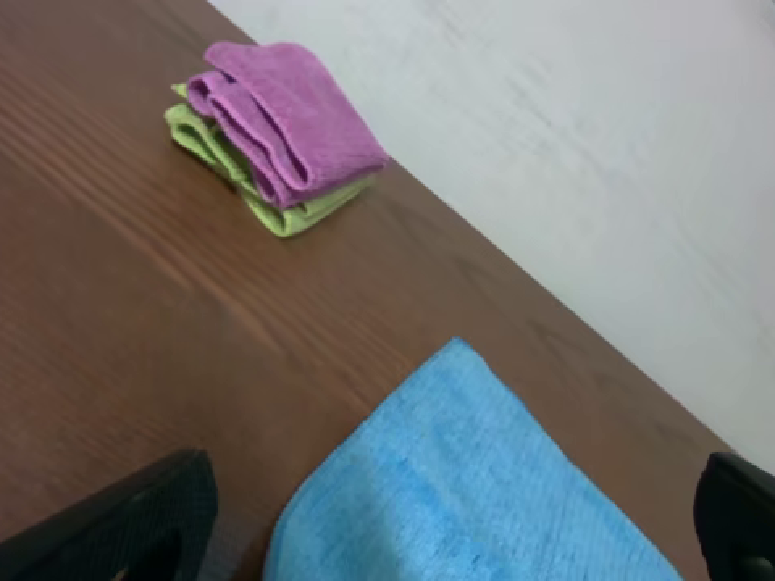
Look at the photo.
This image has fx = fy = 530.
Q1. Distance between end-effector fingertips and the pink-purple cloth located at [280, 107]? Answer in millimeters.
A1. 310

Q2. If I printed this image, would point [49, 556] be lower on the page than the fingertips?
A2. yes

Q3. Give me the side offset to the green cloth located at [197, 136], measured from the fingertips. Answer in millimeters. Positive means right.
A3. -174

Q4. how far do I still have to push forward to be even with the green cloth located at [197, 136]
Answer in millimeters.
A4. 296

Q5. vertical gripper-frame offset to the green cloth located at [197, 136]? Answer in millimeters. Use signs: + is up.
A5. +10

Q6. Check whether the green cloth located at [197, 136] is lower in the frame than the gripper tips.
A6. no

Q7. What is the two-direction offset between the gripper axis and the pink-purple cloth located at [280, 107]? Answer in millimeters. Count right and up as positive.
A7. (-112, +30)

